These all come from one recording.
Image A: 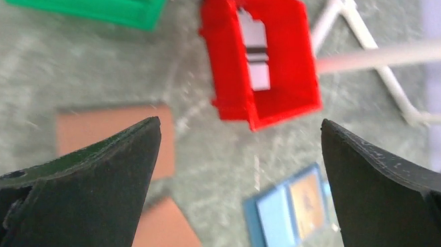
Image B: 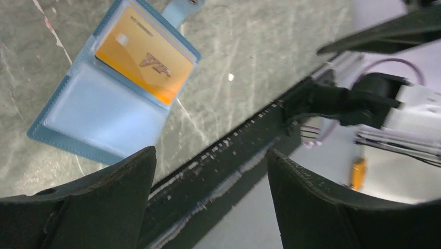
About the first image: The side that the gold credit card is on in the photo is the right.
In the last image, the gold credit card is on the left.
